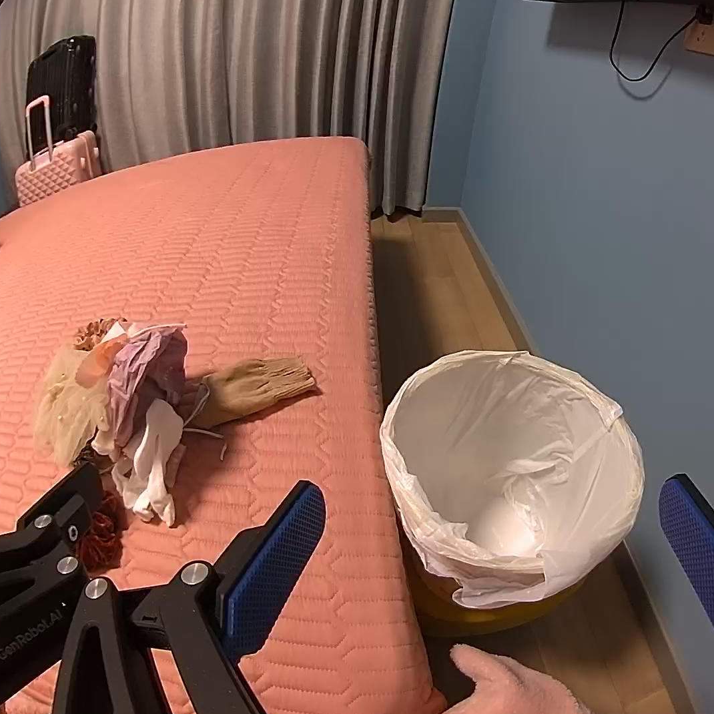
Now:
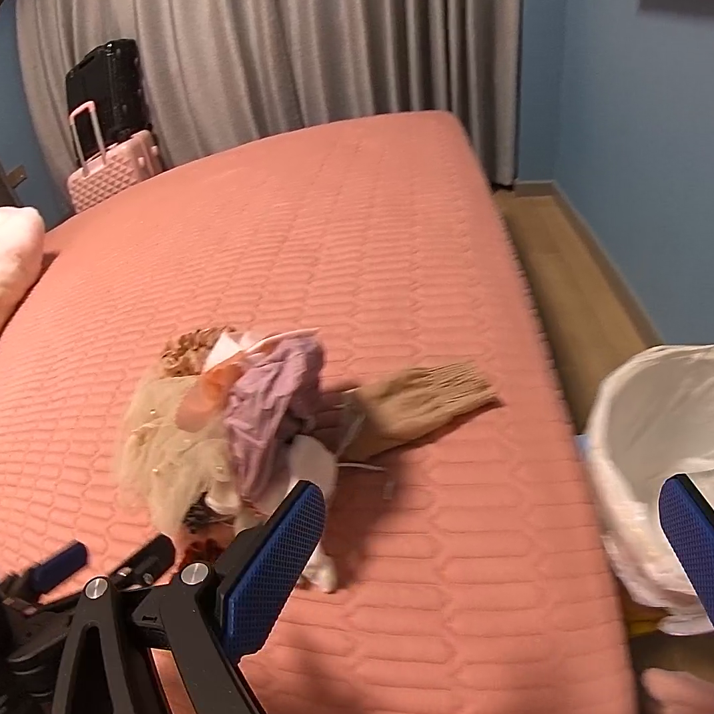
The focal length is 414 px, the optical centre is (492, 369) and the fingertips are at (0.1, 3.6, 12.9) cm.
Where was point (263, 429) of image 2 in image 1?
[128, 386]
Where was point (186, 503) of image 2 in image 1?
[77, 443]
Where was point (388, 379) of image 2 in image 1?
[233, 366]
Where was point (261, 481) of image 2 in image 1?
[127, 427]
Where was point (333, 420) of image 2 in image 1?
[192, 398]
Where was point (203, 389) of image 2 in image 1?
[96, 358]
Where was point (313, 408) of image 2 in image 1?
[178, 387]
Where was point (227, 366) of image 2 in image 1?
[113, 343]
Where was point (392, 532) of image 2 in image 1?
[221, 484]
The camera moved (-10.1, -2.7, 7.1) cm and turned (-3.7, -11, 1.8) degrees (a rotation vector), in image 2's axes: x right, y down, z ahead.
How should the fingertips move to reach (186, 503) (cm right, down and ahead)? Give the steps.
In image 1: (77, 443)
Lens distortion: too large to triangulate
Estimated depth ≈ 18.4 cm
Right of the camera ≈ -18.0 cm
Down from the camera ≈ 7.9 cm
Offset = (right, down, depth) − fingertips = (-18.0, 7.9, 18.4) − (0.1, 3.6, 12.9) = (-18.1, 4.3, 5.5) cm
Between the fingers? no
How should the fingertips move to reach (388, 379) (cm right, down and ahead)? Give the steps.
In image 1: (233, 366)
Lens distortion: too large to triangulate
Estimated depth ≈ 31.8 cm
Right of the camera ≈ -8.2 cm
Down from the camera ≈ 0.8 cm
Offset = (right, down, depth) − fingertips = (-8.2, 0.8, 31.8) − (0.1, 3.6, 12.9) = (-8.3, -2.8, 18.9) cm
Between the fingers? no
